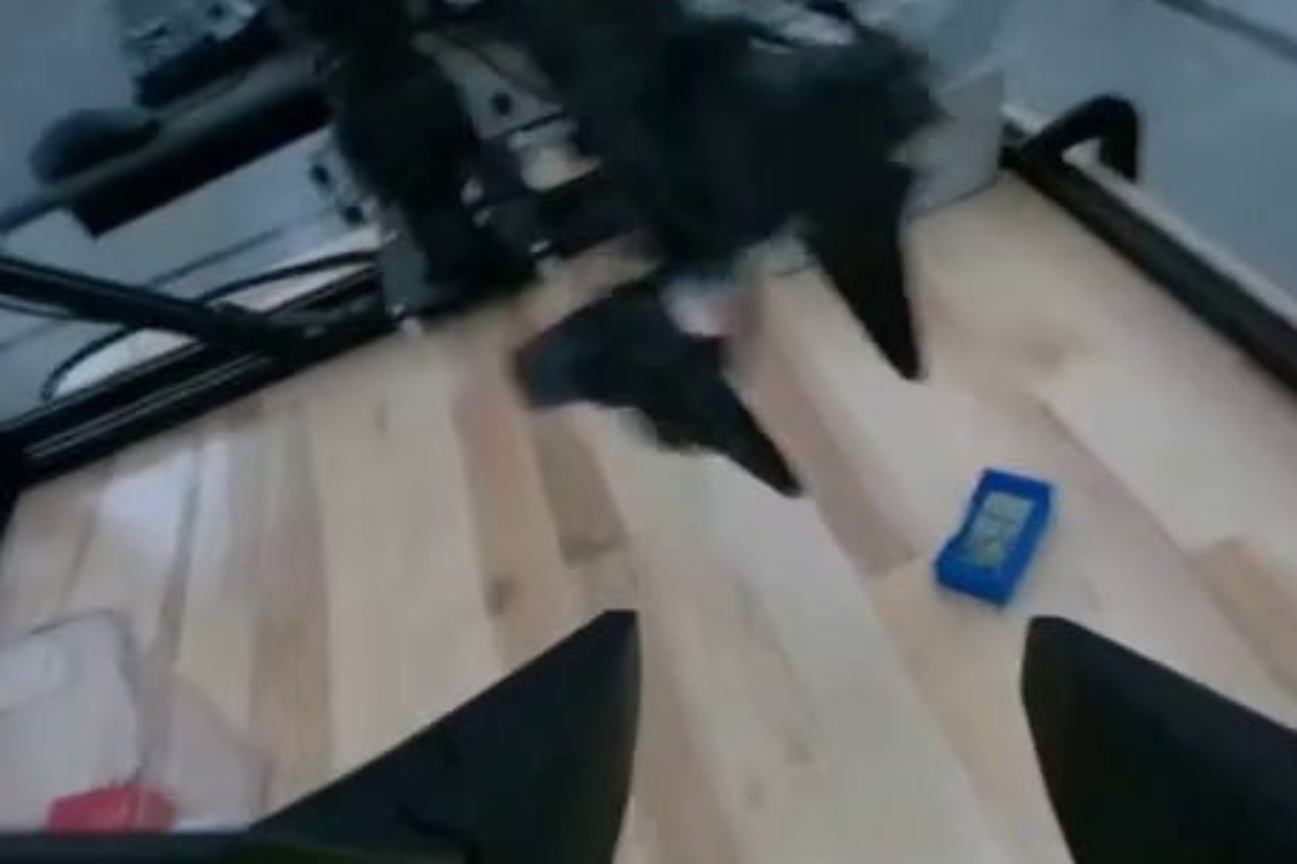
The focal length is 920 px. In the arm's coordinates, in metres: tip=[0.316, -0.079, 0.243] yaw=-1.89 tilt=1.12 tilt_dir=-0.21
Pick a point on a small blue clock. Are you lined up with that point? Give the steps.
Small blue clock: at (984, 559)
Spot straight below the gripper: below the image
Error right in the image ≈ 0.038 m
Error up in the image ≈ 0.198 m
Image right, in the arm's axes = (cos(yaw), sin(yaw)) = (cos(-1.89), sin(-1.89)) = (-0.314, -0.949)
Image up, in the arm's axes = (-sin(yaw), cos(yaw)) = (0.949, -0.314)
Move = error right × image right + error up × image up = 0.038 × (-0.314, -0.949) + 0.198 × (0.949, -0.314) = (0.176, -0.098) m
New position = tip + move = (0.316, -0.079) + (0.176, -0.098) = (0.492, -0.177) m
Length of the move = √(0.176² + (-0.098)²) = 0.201 m
Lined up (within 0.02 m)? 0.201 ≥ 0.02, so no
